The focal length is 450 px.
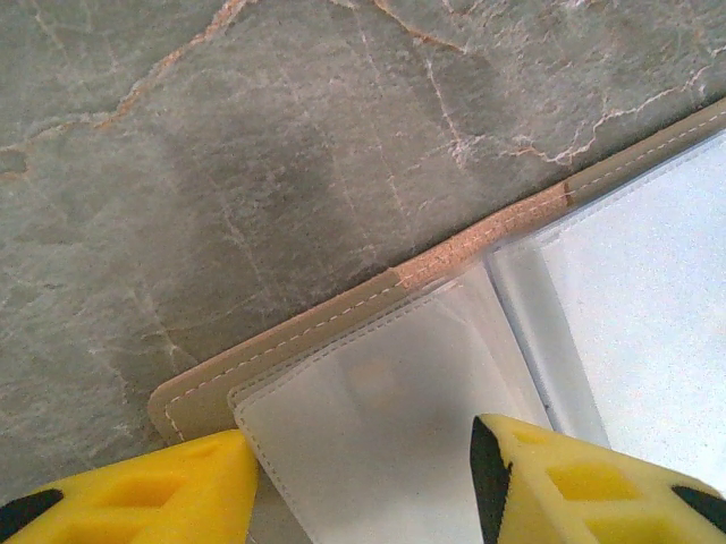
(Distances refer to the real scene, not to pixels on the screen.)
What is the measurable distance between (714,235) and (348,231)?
0.311 ft

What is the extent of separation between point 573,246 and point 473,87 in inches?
1.73

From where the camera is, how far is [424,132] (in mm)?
94

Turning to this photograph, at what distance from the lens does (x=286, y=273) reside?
0.09 metres

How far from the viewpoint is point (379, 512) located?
10.7cm

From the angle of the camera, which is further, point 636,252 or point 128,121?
point 636,252

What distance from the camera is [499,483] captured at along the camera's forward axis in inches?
2.93

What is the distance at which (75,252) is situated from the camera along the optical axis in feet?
0.28

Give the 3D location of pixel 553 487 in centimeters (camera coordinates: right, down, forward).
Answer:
(2.7, 3.0, 6.1)

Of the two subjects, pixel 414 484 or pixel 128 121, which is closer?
pixel 128 121

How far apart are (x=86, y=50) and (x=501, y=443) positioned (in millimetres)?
99

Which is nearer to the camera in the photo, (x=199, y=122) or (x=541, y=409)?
(x=199, y=122)

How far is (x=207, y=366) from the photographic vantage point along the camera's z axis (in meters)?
0.09

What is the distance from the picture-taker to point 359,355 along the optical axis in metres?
0.10

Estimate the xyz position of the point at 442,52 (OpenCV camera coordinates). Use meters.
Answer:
(0.018, -0.045, 0.091)

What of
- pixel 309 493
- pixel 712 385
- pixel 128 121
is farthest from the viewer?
pixel 712 385

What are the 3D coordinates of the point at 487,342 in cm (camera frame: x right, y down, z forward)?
(3.1, 1.7, 10.6)

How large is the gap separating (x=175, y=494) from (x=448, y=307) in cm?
6.5

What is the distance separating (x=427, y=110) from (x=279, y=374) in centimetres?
6.4

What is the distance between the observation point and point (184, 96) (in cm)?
8.3

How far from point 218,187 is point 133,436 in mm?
55

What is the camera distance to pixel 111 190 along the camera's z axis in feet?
0.27

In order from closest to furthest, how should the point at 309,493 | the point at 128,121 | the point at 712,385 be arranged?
the point at 128,121 → the point at 309,493 → the point at 712,385
